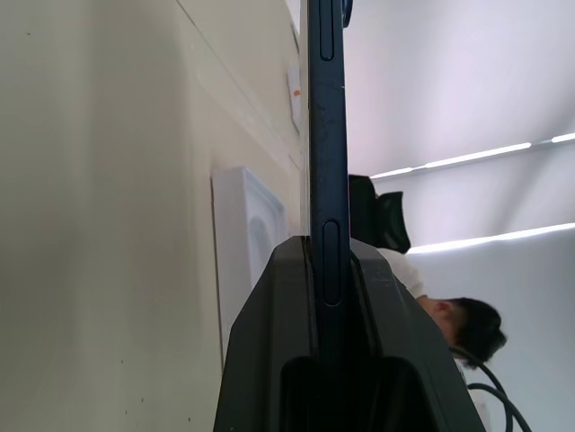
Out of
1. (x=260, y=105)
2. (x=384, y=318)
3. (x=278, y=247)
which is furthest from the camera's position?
(x=260, y=105)

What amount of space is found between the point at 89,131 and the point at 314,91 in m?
0.094

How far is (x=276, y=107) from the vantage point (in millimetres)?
432

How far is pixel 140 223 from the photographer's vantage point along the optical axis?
14.9 cm

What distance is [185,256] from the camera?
17.9 centimetres

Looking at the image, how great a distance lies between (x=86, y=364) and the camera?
11.0 centimetres

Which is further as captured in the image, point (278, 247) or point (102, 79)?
point (102, 79)

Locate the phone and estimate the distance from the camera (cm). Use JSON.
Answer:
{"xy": [327, 134], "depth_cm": 7.7}

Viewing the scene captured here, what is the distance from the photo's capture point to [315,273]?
7.2cm

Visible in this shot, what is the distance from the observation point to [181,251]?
0.579 feet

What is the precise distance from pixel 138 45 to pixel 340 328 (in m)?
0.167

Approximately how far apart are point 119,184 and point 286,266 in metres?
0.096

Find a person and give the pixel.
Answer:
(459,324)

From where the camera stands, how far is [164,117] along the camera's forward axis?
182mm

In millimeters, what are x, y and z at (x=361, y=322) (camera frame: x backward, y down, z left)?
(-63, 19, -13)

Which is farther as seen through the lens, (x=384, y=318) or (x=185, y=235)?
(x=185, y=235)

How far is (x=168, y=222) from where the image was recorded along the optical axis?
0.557 ft

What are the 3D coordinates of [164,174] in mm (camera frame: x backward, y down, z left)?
(-175, -22, 61)

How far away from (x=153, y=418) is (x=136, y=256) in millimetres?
62
